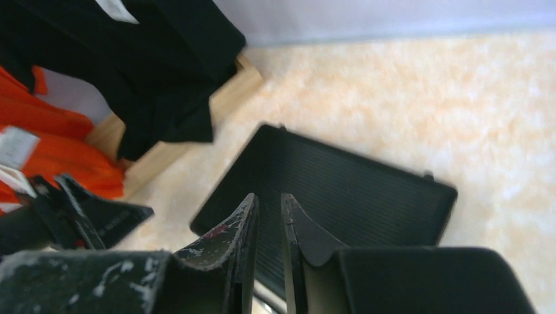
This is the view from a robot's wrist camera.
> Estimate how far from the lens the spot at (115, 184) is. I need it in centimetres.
53.3 centimetres
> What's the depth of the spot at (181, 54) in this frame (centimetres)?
53.5 centimetres
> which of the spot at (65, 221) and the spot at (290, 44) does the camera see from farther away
the spot at (290, 44)
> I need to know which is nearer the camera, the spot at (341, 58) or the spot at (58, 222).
the spot at (58, 222)
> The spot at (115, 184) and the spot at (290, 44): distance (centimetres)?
46.3 centimetres
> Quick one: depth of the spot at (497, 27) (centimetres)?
43.8 centimetres
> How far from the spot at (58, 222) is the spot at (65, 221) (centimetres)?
0.8 centimetres
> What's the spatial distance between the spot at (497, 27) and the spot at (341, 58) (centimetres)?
24.5 centimetres
